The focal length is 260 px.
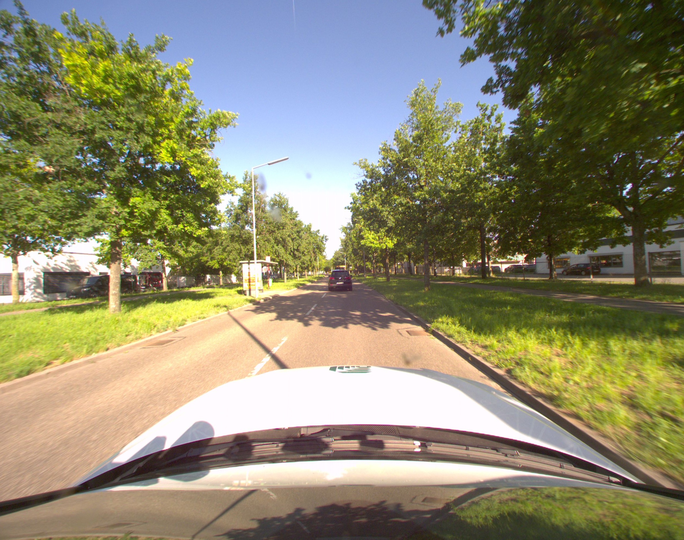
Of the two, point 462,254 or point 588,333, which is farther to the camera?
point 462,254

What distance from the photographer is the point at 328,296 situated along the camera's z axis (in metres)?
15.8

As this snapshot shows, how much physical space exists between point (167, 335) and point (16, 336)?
3627 millimetres

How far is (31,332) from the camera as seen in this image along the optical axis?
687cm

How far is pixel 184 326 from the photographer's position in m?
7.93

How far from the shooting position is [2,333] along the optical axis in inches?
267

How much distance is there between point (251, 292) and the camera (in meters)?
18.4

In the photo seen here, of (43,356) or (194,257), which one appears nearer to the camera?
(43,356)

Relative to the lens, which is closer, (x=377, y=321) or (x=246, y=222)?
(x=377, y=321)

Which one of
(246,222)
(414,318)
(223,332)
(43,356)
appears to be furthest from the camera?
(246,222)

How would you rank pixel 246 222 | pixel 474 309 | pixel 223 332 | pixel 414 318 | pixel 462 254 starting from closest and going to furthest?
pixel 223 332 < pixel 414 318 < pixel 474 309 < pixel 246 222 < pixel 462 254

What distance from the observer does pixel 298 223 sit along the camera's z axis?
3285 cm

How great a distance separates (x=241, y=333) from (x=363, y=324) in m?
3.32

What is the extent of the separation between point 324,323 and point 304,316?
1.32 metres

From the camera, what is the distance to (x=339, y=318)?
8.24 meters

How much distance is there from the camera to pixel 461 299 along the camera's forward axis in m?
10.9

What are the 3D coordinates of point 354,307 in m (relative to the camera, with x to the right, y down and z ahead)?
(0.34, 1.62, 10.86)

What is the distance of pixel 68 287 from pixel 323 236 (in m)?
42.7

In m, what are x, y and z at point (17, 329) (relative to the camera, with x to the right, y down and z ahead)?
(-9.65, 1.77, 7.51)

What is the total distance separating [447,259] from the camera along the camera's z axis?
3937 cm

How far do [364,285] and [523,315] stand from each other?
20.0 m

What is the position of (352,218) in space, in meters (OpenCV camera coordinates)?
(0.63, -5.78, 29.72)

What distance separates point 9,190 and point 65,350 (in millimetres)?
5500
